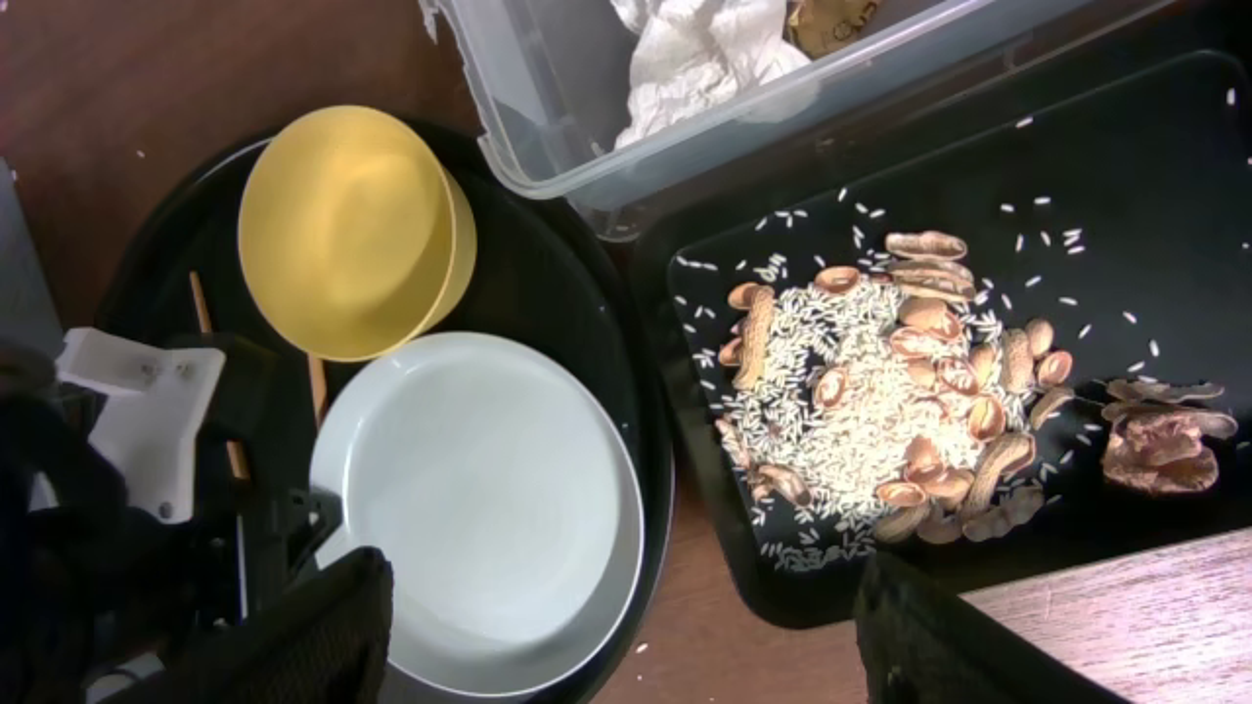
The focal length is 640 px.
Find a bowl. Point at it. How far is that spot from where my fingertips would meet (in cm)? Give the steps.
Where the fingertips would meet: at (619, 584), depth ≈ 9.5 cm
Bowl: at (358, 243), depth ≈ 34.1 cm
Forward = object depth - fingertip depth = 34.1 - 9.5 = 24.6 cm
Right of the fingertips ≈ -14.1 cm
Down from the fingertips ≈ -9.3 cm
Distance = sqrt(forward^2 + right^2 + down^2) = sqrt(24.6^2 + (-14.1)^2 + (-9.3)^2) = 29.8 cm
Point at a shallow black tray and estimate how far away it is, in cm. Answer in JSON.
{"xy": [1131, 147], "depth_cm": 26.1}
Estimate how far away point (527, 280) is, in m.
0.327
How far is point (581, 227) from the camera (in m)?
0.307
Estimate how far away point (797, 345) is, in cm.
29.6
